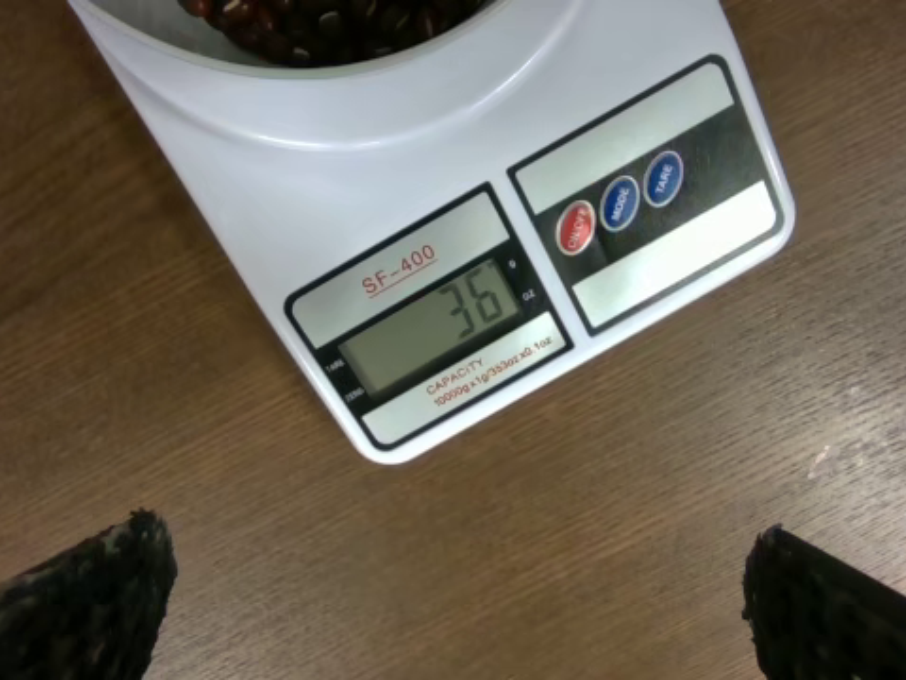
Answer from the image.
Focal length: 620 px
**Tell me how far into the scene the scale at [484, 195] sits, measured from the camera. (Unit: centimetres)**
17.2 cm

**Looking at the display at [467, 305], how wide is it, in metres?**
0.017 m

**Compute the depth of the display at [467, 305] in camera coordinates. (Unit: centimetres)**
18.0 cm

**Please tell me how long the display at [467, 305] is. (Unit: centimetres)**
5.2 cm

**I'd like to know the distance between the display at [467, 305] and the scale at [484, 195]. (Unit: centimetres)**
3.2 cm

